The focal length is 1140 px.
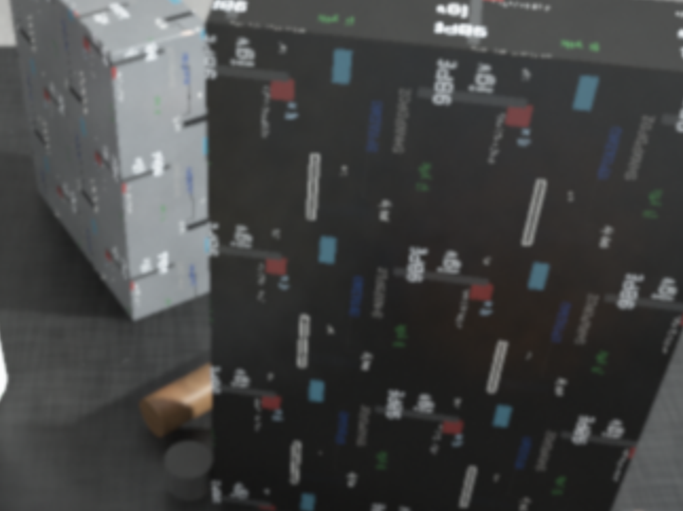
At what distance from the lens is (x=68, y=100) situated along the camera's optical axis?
27.25 inches

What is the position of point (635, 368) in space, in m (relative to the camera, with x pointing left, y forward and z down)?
(-0.132, 0.523, 0.052)

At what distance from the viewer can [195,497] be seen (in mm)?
625

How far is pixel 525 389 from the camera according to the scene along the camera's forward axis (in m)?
0.540

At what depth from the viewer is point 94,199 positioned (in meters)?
0.716

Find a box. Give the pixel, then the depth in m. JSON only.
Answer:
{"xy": [457, 237], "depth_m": 0.486}

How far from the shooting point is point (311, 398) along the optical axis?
56.1 centimetres

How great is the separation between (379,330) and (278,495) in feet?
0.463

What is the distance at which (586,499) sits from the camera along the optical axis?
0.586 meters

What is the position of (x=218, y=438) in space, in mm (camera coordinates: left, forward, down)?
(64, 590, 96)

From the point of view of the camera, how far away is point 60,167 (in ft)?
2.483

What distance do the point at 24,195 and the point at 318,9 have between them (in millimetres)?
439

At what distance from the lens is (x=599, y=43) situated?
0.438m
